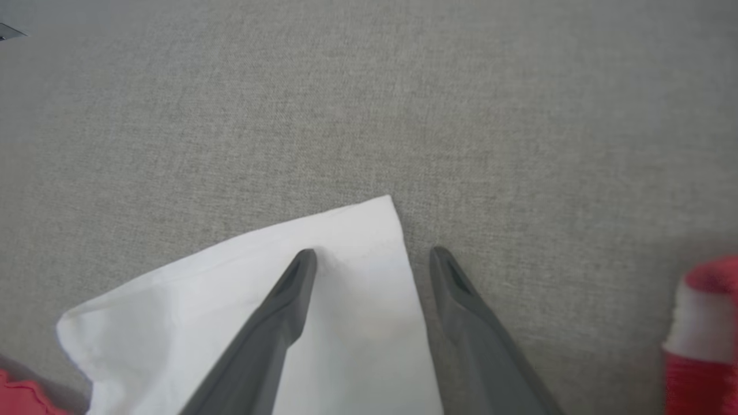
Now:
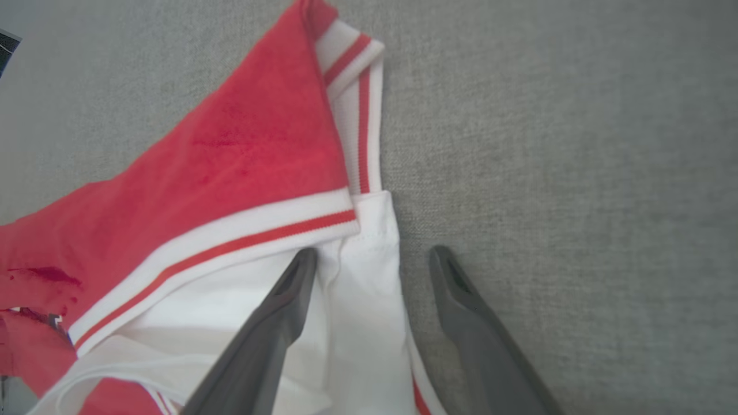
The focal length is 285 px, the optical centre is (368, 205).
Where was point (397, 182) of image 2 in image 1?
moved
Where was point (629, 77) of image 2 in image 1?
out of view
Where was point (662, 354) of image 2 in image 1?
out of view
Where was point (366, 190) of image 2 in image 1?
moved
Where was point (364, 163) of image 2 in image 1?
moved
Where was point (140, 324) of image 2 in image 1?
out of view
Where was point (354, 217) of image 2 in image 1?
moved
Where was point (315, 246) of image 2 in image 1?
moved
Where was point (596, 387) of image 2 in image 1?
out of view
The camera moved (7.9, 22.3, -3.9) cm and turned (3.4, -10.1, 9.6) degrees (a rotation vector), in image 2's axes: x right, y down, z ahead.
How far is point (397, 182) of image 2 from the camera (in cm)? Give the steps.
Same point in image 1: it moved, so can't triangulate
Estimated depth: about 9.2 cm
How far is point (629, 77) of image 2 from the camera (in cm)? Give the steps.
Same point in image 1: out of view, so can't triangulate
Estimated depth: about 6.9 cm
